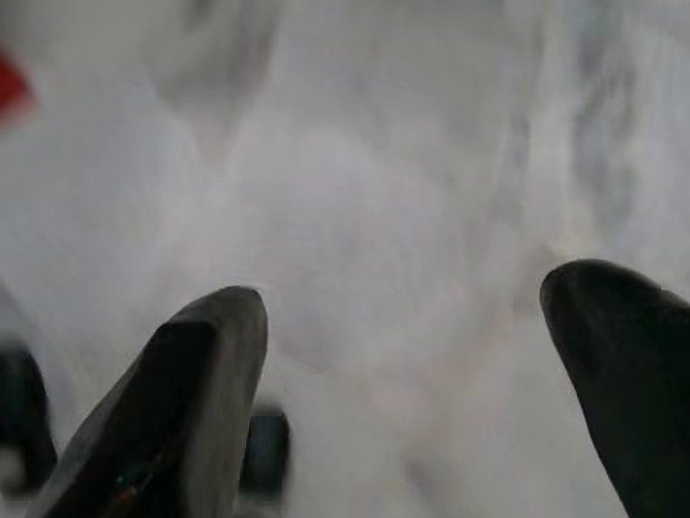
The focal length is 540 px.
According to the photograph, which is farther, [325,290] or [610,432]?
[325,290]

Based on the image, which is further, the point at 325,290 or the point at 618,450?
the point at 325,290

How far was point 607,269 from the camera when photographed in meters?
0.094

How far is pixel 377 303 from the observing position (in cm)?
66.6

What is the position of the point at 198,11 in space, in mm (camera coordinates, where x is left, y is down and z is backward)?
(188, -314, -659)

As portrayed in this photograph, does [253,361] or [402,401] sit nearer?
[253,361]

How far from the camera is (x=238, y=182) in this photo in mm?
656

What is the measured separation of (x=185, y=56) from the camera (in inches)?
25.78

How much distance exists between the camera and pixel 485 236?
26.94 inches

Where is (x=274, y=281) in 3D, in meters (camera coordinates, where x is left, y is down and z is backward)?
(0.091, 0.027, -0.656)

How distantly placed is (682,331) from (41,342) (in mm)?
698

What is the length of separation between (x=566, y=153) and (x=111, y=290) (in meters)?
0.609

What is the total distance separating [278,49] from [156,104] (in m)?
0.170

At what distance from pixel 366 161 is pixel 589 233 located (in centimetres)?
31.0

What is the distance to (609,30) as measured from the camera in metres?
0.726

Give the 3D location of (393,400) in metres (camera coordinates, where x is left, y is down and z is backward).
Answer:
(-0.058, 0.176, -0.664)

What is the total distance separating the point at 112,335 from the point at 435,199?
43.7 cm

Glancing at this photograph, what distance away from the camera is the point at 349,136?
2.201 feet

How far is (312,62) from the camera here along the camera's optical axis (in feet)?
2.199

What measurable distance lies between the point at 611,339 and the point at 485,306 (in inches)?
24.32

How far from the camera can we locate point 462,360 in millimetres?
676
